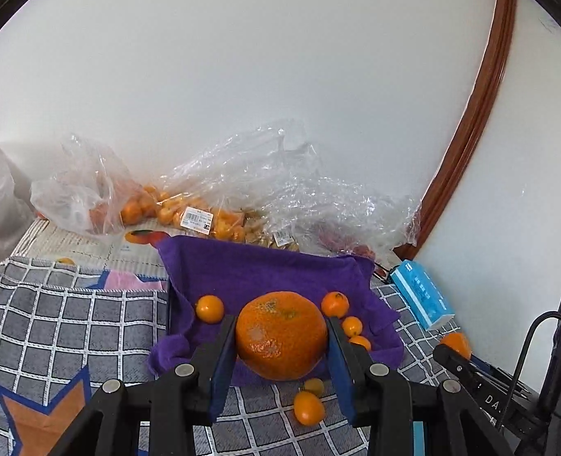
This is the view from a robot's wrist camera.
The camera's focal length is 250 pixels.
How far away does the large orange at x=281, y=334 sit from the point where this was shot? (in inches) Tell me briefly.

I'd estimate 3.7 in.

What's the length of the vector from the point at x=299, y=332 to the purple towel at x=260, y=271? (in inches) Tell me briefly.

Around 12.1 in, point to point.

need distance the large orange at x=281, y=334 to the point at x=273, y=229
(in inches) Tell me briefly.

I'd say 13.9 in.

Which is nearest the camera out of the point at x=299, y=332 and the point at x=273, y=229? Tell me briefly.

That's the point at x=299, y=332.

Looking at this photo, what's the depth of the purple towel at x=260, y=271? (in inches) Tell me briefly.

15.7 in or so.

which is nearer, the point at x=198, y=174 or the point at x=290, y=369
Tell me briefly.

The point at x=290, y=369 is closer.

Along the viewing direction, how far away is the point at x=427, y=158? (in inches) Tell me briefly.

Around 24.4 in.

